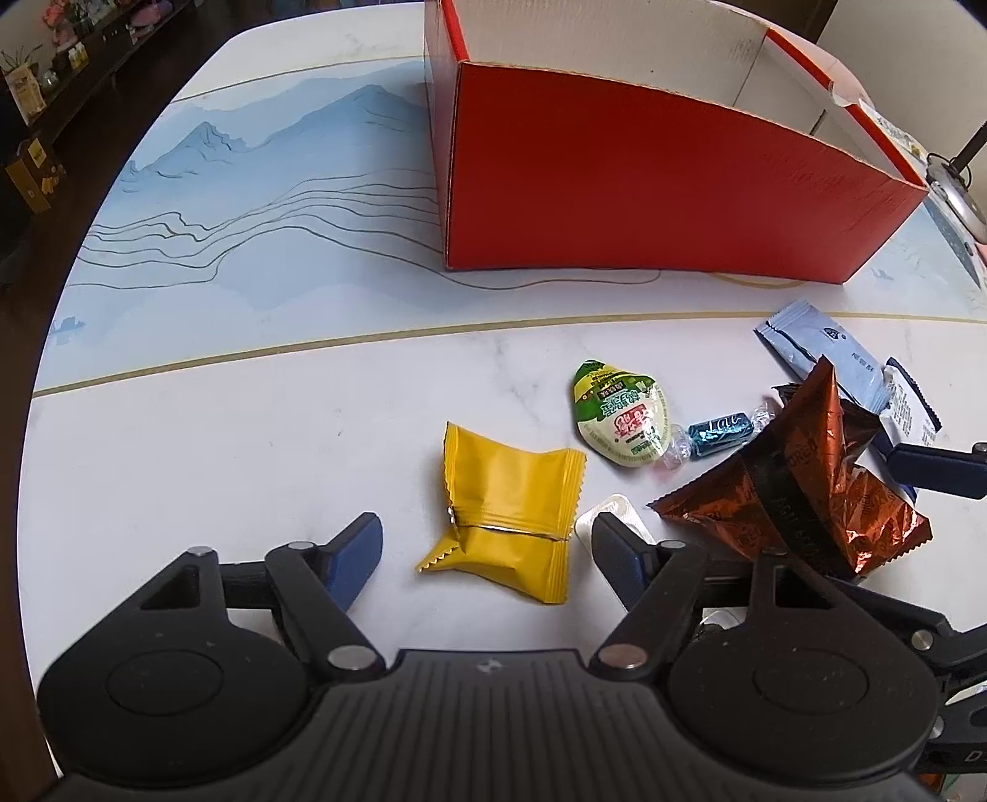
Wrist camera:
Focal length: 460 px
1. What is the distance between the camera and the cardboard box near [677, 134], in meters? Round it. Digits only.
0.14
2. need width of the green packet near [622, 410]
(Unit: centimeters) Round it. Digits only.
4
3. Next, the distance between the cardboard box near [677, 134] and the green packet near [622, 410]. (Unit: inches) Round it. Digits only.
4
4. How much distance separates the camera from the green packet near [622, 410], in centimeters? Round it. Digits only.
18
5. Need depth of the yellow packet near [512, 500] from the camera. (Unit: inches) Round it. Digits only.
6
